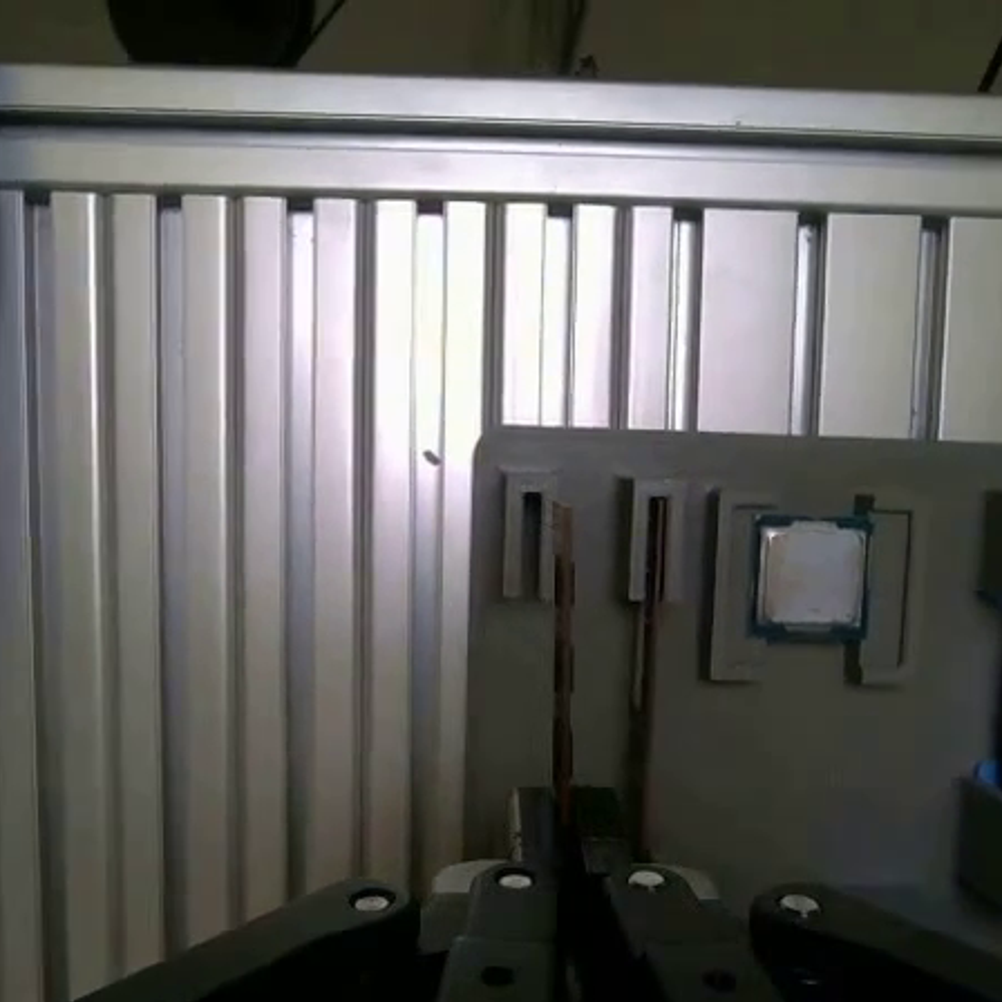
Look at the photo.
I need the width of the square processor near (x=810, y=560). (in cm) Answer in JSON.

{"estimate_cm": 3.4}

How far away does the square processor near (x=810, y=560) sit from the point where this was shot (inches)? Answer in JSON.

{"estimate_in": 10.3}

